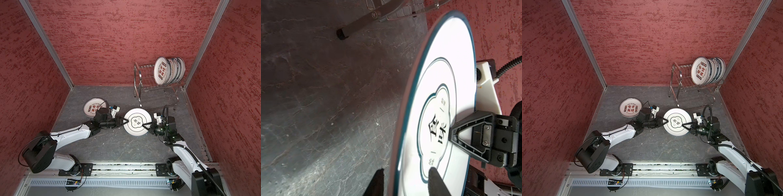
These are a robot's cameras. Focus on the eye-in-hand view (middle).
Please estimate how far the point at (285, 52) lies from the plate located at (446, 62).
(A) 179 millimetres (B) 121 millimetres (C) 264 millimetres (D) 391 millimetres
(A) 179 millimetres

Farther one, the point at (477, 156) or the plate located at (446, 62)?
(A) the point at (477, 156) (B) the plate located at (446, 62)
(A) the point at (477, 156)

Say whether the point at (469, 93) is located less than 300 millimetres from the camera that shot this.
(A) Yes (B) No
(A) Yes

